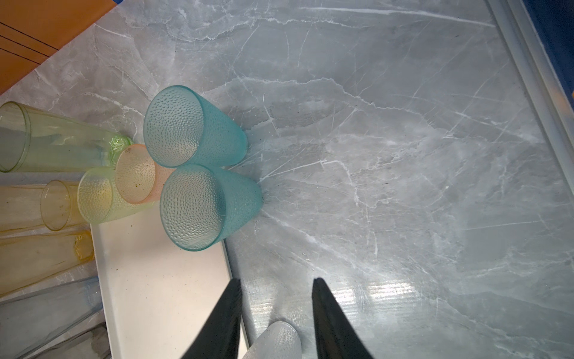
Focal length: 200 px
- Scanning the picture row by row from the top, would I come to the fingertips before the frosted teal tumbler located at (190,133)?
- No.
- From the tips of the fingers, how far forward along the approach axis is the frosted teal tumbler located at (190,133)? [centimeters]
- Approx. 13.5 cm.
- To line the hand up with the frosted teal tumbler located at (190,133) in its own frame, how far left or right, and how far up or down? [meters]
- You'd move 0.086 m left and 0.030 m up.
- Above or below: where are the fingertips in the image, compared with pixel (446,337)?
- In the image, the fingertips are above pixel (446,337).
